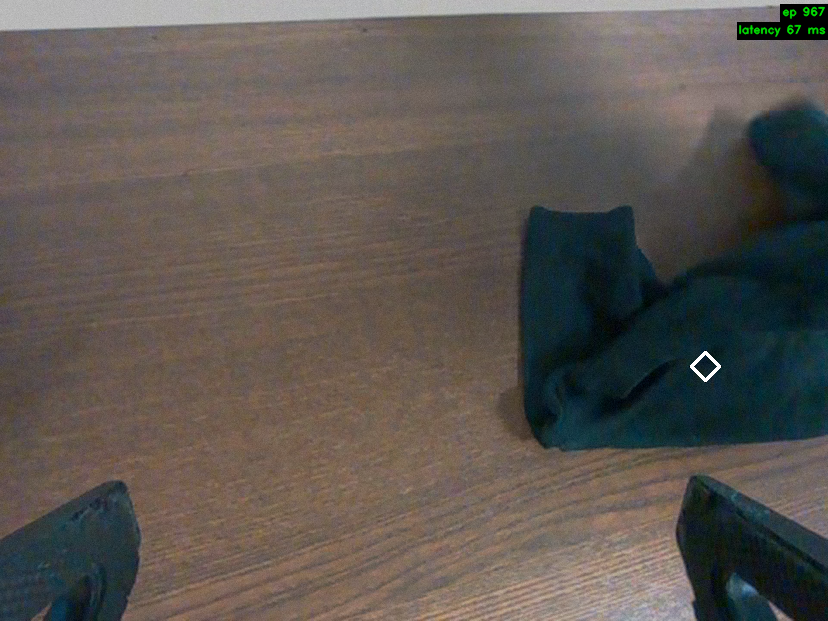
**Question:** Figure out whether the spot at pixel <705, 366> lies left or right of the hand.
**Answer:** right

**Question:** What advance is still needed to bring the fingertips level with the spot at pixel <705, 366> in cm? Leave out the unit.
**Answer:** 21.5

